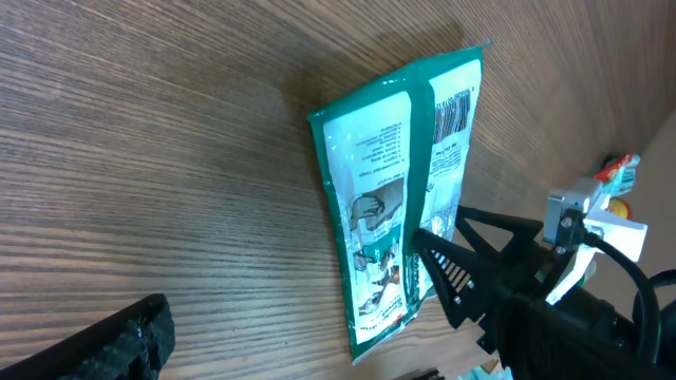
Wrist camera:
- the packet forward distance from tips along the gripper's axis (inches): 5.3
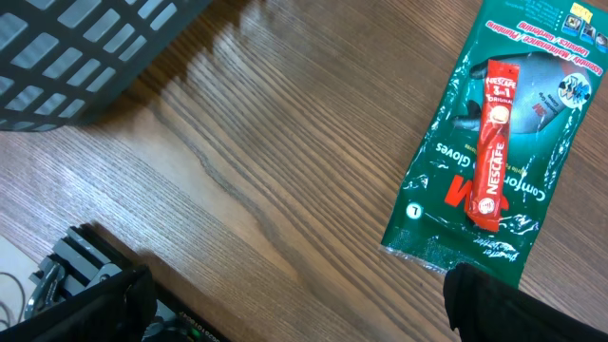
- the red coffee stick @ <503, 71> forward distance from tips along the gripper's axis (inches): 9.0
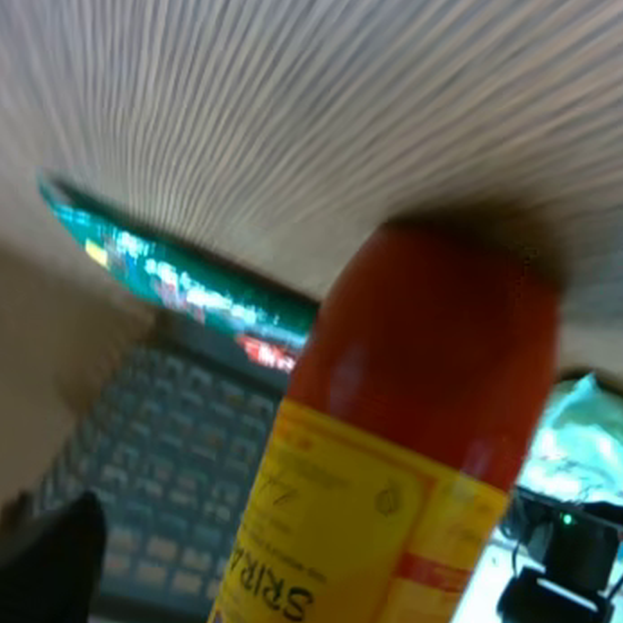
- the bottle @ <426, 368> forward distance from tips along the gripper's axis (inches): 1.2
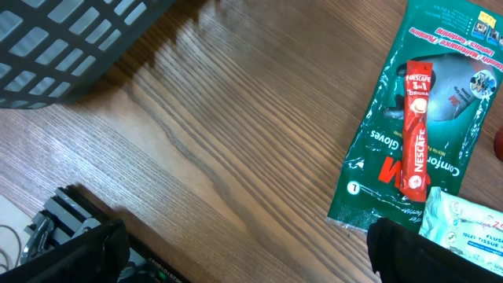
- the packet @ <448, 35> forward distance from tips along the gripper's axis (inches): 9.5
